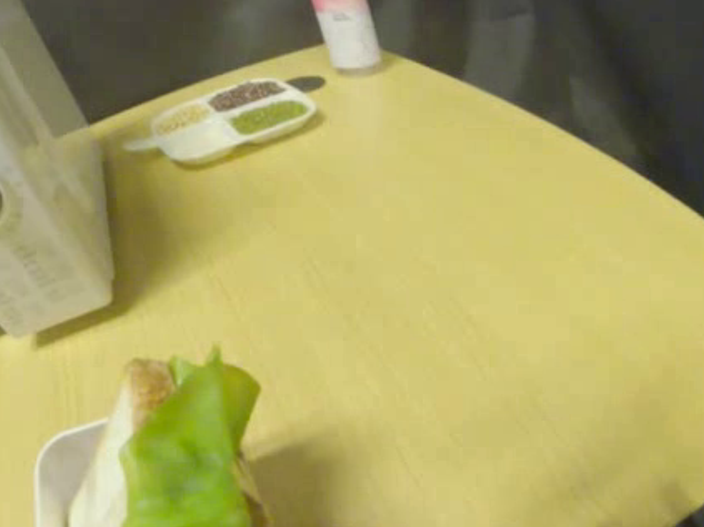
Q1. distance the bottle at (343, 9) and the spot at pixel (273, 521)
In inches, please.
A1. Straight line: 21.9 inches.

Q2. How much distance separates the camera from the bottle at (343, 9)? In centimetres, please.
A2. About 53.7 centimetres.

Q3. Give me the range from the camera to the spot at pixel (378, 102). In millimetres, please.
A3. 524 millimetres.

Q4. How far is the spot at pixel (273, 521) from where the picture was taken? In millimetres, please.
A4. 213 millimetres.

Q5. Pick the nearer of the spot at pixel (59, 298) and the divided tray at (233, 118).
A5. Looks like the spot at pixel (59, 298).

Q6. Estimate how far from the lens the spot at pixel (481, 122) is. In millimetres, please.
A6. It's 473 millimetres away.

